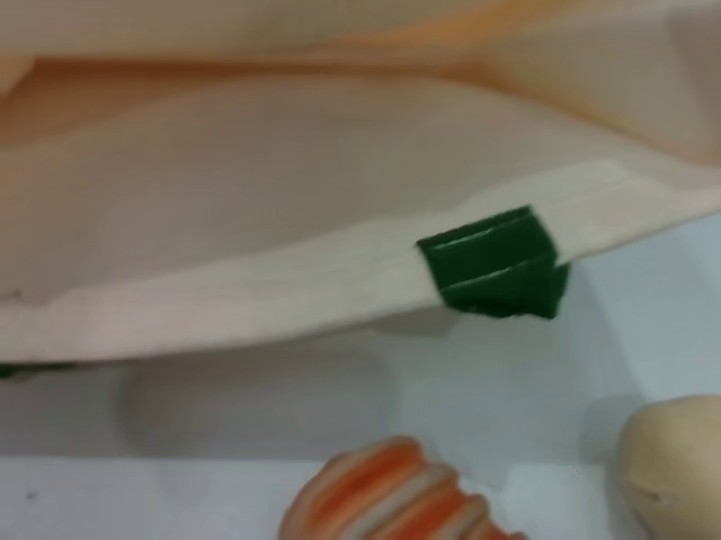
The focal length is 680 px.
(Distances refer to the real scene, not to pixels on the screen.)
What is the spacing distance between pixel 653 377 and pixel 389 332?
129mm

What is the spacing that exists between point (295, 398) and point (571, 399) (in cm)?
12.8

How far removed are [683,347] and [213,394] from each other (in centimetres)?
23.1

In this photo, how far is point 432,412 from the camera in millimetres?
312

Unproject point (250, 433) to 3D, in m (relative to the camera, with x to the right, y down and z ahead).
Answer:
(-0.052, 0.073, 0.306)

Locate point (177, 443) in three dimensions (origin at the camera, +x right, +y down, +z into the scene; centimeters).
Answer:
(-8.4, 7.6, 30.1)

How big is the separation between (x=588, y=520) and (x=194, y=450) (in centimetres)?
16.9

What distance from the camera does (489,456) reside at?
300 mm

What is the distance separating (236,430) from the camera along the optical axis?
0.306 m

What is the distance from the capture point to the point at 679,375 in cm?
33.2

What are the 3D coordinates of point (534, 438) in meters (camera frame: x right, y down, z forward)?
(0.074, 0.075, 0.306)

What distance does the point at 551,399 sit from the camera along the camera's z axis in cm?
31.8

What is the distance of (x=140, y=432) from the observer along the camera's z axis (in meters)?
0.303

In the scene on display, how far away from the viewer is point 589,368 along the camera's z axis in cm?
33.1

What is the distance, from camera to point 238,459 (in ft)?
0.977

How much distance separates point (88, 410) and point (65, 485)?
0.115ft

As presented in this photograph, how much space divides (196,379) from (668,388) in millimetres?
223

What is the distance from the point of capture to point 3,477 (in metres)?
0.286
